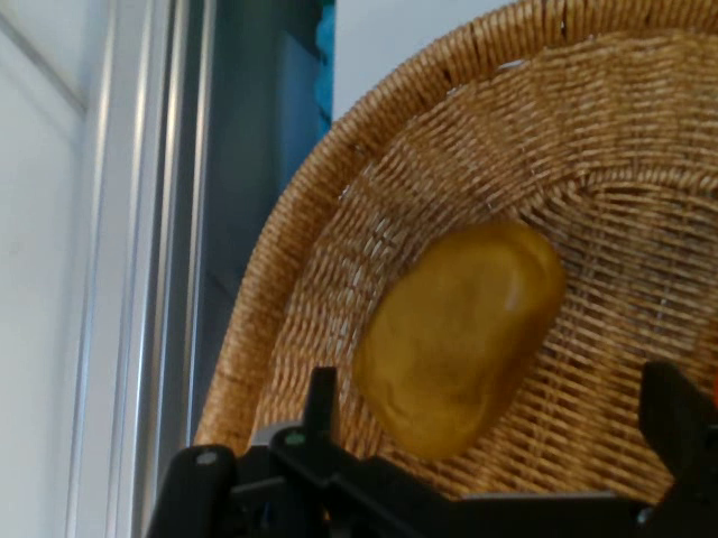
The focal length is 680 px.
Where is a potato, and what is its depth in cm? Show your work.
Position in the image: (461, 336)
Edges: (392, 438), (522, 225)
Span in the image = √((522 - 392)² + (438 - 225)²) = 250 px
True span ≈ 8.7 cm
Distance from the camera = focal length × true span / span in the image = 680 × 8.7 / 250 = 23.7 cm
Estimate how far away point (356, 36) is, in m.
0.363
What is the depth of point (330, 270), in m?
0.268
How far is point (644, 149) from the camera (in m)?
0.254
